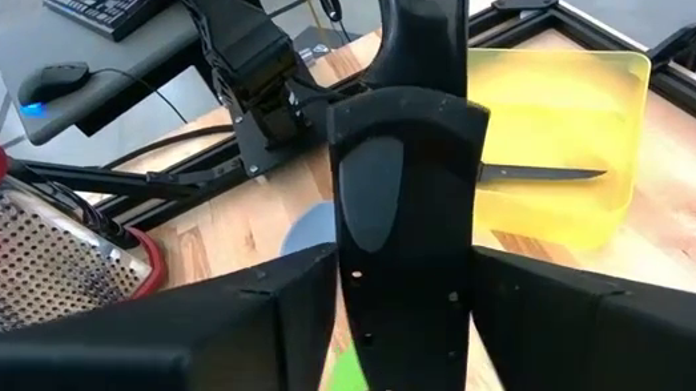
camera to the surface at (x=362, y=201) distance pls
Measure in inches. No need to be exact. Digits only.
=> 4
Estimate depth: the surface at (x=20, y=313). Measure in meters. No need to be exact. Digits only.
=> 0.40
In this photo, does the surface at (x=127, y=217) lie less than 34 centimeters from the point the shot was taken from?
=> No.
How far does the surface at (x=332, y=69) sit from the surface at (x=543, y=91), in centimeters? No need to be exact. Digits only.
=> 30
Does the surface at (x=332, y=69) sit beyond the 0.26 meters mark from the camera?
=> Yes.
